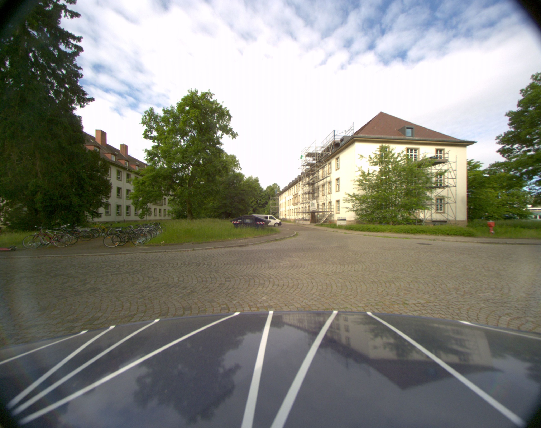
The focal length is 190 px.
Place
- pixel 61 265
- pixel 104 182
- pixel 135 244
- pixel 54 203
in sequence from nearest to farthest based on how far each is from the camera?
pixel 61 265 < pixel 135 244 < pixel 54 203 < pixel 104 182

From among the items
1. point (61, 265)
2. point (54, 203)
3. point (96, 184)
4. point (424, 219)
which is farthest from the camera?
point (424, 219)

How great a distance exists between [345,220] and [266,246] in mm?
17537

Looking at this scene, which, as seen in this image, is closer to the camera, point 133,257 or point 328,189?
point 133,257

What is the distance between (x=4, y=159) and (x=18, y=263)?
13058mm

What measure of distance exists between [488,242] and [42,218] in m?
34.4

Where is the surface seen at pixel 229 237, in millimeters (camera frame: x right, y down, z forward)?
(-2999, 1501, 13523)

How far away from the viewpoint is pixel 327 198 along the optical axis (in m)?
34.6

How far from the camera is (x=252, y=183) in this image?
58.9 metres

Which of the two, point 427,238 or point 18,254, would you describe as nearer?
point 18,254

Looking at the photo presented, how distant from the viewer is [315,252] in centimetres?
844

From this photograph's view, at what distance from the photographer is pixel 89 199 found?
57.0 ft

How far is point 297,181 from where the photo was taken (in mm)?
55303

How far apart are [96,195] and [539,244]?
35.2m

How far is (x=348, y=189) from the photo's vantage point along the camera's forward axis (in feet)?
89.8

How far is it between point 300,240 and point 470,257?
831 cm

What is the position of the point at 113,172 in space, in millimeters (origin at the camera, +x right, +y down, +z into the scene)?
(-30081, -8309, 36146)

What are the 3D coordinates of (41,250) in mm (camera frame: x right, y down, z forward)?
(-12061, 1791, 9972)

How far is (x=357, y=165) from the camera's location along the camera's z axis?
22.4 metres

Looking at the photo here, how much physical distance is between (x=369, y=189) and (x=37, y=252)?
85.5 ft

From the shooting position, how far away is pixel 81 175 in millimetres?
14898

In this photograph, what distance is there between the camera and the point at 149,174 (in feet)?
98.6

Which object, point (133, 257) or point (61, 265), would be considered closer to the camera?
point (61, 265)
